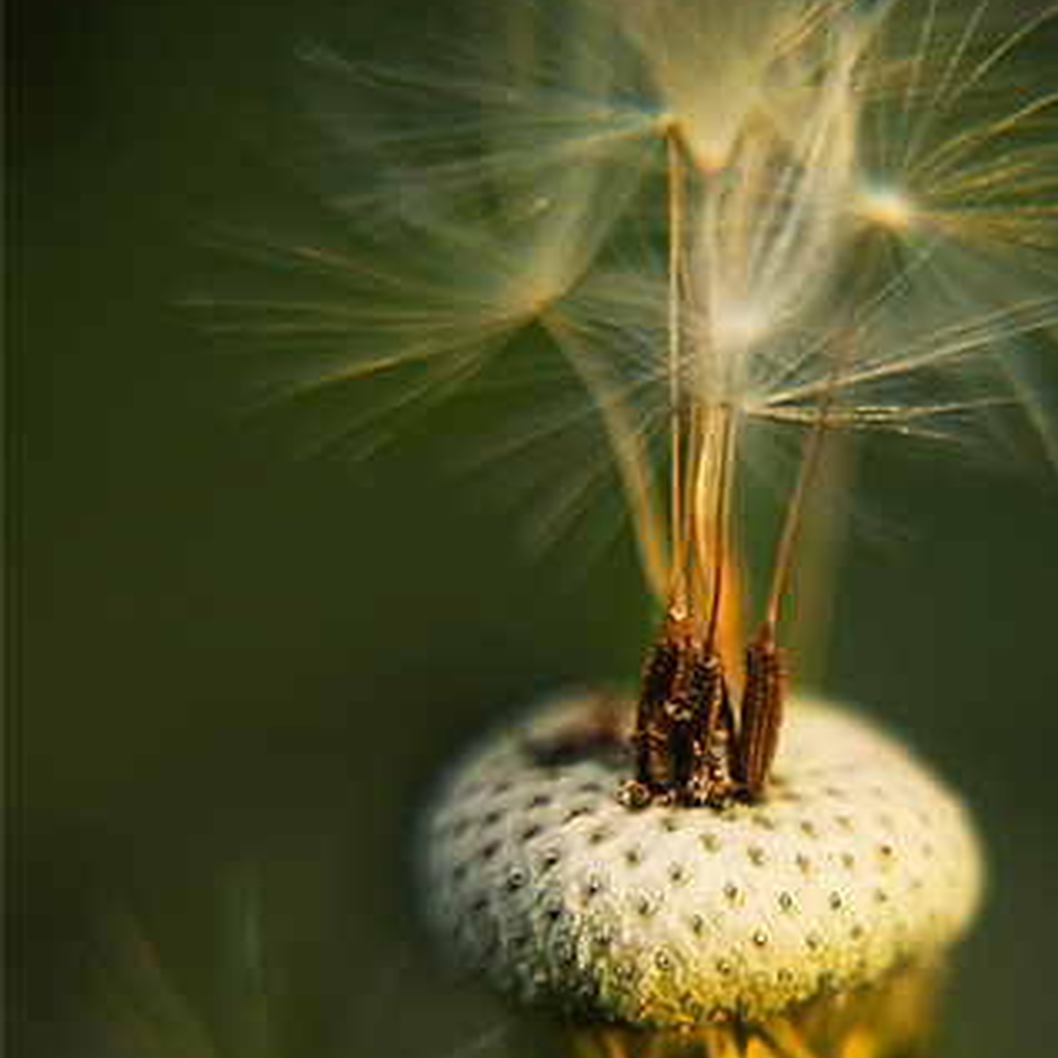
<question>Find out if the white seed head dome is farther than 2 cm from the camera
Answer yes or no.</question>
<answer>yes</answer>
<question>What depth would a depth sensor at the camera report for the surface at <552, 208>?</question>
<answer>5.4 cm</answer>
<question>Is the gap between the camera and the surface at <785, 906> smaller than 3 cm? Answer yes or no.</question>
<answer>no</answer>
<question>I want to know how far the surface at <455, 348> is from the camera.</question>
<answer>5.2 cm</answer>
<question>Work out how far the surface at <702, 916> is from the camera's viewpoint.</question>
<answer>4.3 cm</answer>
